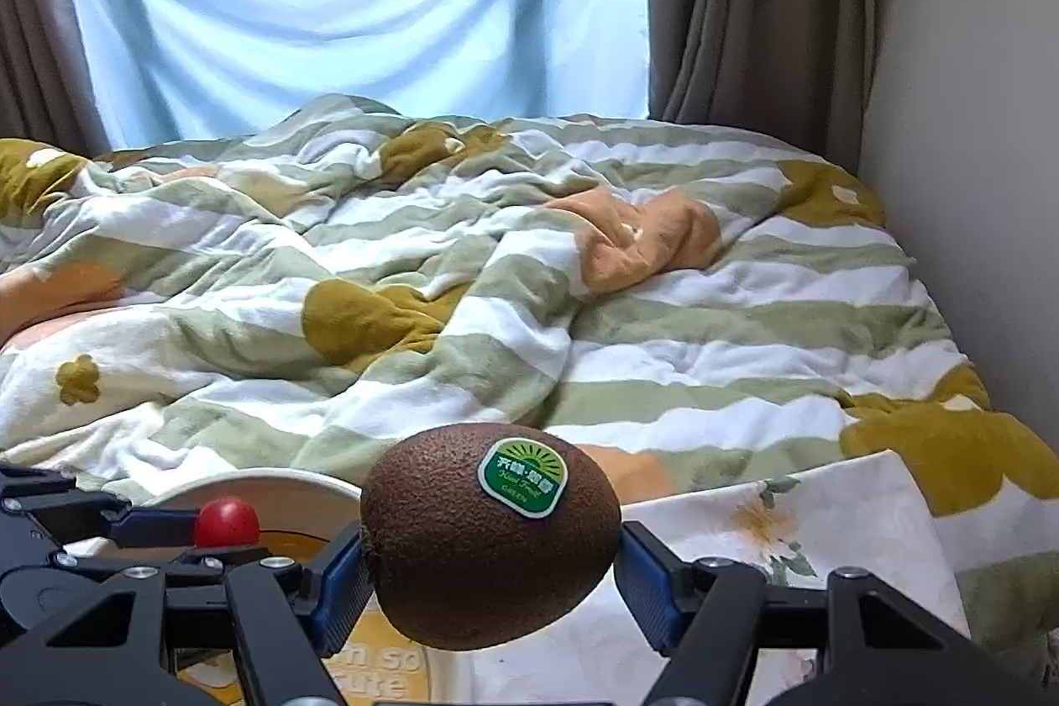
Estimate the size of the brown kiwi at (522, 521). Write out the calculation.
True size ~ 5.0 cm
Edges: (367, 561), (616, 498)
Size in pixels = sqrt((616 - 367)**2 + (561 - 498)**2) = 257 px
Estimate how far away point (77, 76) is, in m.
1.03
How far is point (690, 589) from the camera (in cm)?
9.5
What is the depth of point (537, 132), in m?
0.95
